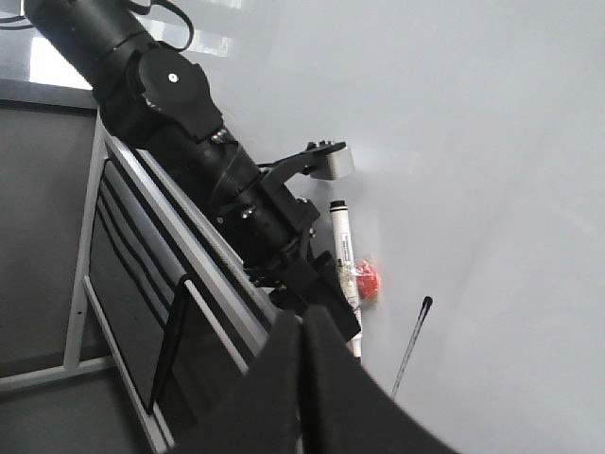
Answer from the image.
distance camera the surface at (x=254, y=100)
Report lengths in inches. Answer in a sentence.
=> From the viewpoint of this photo, the surface at (x=254, y=100) is 20.5 inches away.
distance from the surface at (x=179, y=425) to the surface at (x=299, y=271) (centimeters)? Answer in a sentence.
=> The segment joining the surface at (x=179, y=425) and the surface at (x=299, y=271) has a length of 54.1 centimeters.
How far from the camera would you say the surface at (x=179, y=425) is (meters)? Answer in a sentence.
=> Along the camera's viewing axis, the surface at (x=179, y=425) is 0.737 meters out.
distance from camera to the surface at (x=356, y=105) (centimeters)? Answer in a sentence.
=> The range from the camera to the surface at (x=356, y=105) is 40.2 centimeters.
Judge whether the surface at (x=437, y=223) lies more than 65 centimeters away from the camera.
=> no
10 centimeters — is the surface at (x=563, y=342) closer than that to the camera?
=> no
